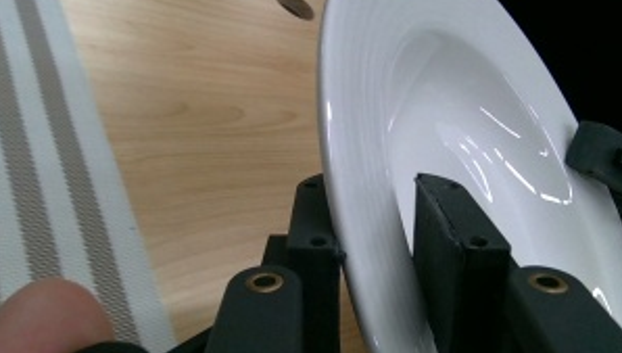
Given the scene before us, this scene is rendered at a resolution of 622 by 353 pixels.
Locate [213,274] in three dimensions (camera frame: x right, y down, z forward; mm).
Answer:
(-50, 51, 240)

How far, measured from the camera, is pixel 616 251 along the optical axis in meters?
0.193

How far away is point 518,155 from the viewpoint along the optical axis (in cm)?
19.3

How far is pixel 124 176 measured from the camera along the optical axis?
9.74 inches

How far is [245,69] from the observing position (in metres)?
0.367

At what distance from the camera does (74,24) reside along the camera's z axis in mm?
297

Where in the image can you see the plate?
(439, 72)

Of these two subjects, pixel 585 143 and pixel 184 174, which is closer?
pixel 585 143

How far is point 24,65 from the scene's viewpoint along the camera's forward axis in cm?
25.6

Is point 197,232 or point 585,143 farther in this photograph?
point 197,232

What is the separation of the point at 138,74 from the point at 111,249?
0.130 metres

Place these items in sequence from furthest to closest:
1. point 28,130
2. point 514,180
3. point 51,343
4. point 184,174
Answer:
point 184,174, point 28,130, point 514,180, point 51,343

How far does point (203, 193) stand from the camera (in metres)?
0.269

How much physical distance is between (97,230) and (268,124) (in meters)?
0.153

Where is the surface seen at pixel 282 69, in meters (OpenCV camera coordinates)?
(-0.024, -0.092, 0.398)

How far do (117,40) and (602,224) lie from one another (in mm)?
304

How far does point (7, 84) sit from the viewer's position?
9.59 inches
